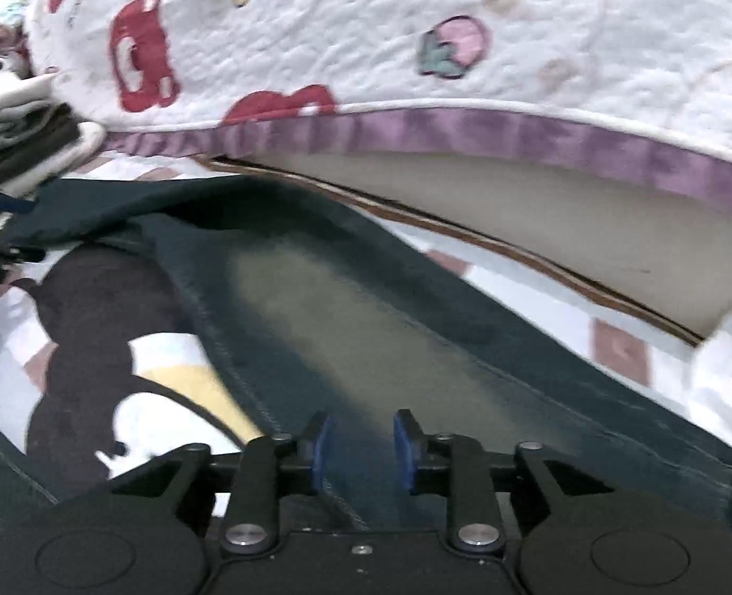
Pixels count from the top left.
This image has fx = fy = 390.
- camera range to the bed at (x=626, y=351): 31.0 centimeters
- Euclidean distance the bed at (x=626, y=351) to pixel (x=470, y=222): 21.6 centimeters
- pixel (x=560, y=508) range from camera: 5.8 centimeters
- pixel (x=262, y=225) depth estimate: 36.6 centimeters
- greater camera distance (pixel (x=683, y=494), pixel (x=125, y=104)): Pixel (x=125, y=104)
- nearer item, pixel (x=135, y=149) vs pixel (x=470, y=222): Pixel (x=470, y=222)
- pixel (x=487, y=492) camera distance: 6.7 centimeters
